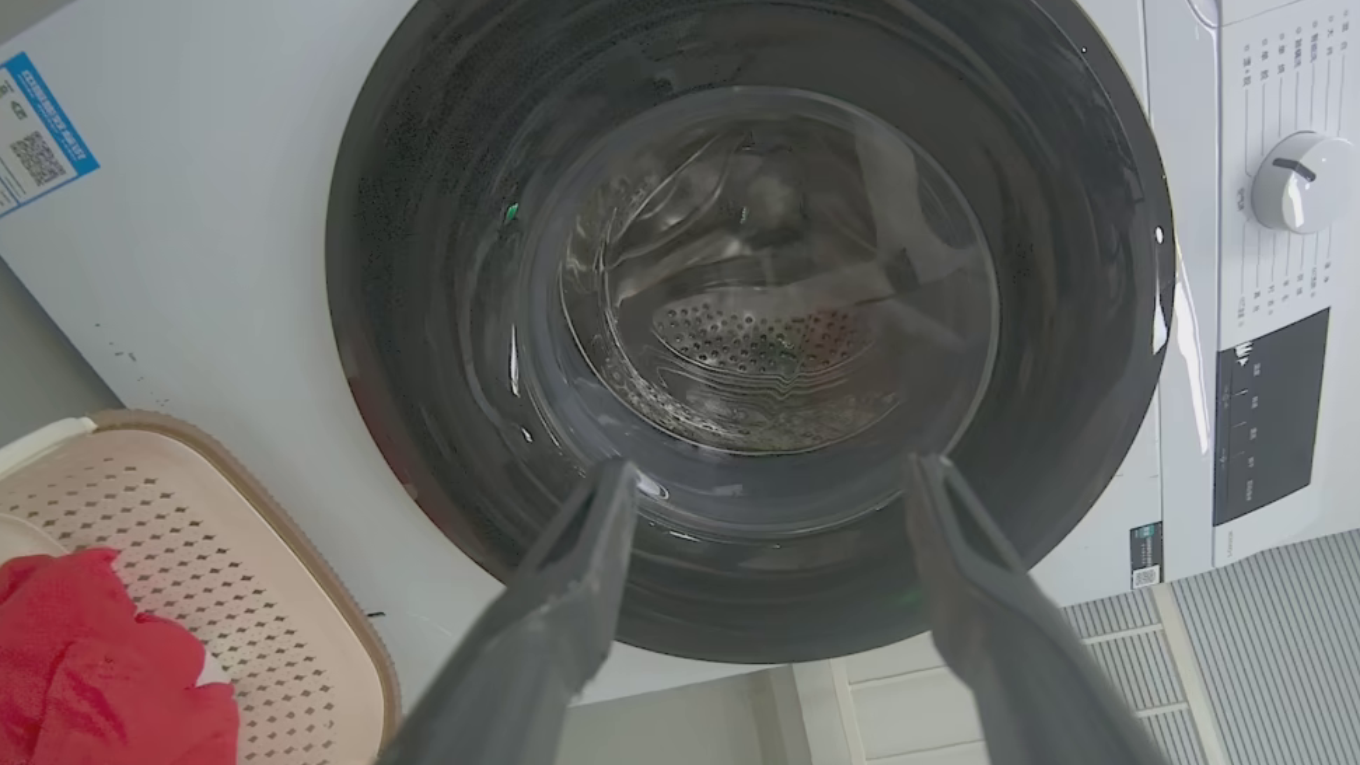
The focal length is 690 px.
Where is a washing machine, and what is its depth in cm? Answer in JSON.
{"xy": [759, 219], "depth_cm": 44.5}
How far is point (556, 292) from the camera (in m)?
0.461
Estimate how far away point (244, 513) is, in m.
0.440
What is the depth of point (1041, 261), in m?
0.388
